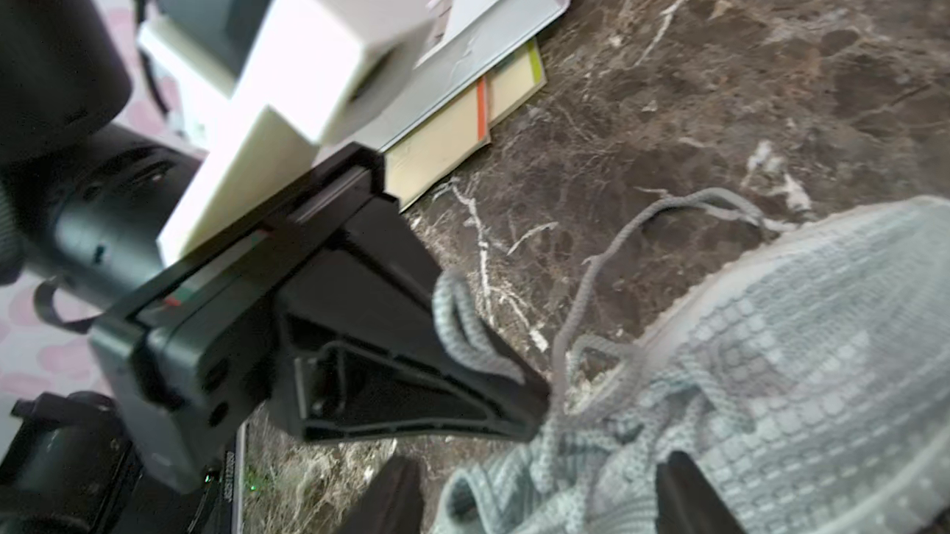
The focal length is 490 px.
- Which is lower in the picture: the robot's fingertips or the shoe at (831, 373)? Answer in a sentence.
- In the picture, the robot's fingertips appear lower than the shoe at (831, 373).
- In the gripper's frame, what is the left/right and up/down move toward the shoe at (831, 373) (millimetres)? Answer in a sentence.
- To line the gripper up with the shoe at (831, 373) in its own frame, it should move 92 mm right and 24 mm down.
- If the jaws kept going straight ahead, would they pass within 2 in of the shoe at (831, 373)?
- No.
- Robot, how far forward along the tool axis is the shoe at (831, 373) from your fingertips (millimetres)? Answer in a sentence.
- The approach depth from the fingertips to the shoe at (831, 373) is about 52 mm.
